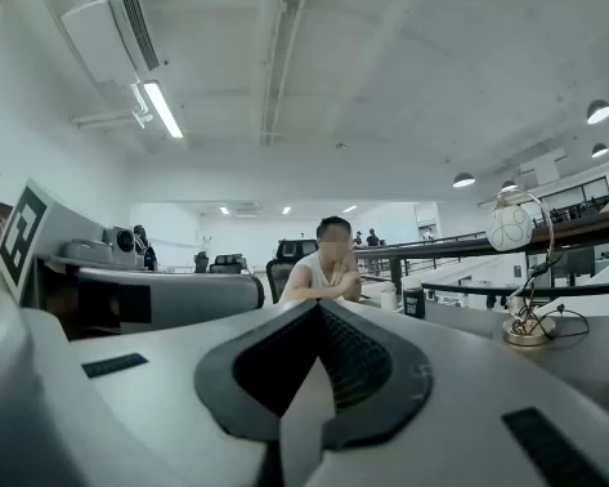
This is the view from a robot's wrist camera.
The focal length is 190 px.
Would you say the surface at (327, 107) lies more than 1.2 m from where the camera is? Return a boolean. True
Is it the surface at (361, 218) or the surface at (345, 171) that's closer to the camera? surface at (345, 171)
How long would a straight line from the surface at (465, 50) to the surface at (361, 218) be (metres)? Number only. 4.41
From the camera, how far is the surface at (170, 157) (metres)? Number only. 3.55
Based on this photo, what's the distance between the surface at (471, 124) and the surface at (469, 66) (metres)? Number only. 1.55
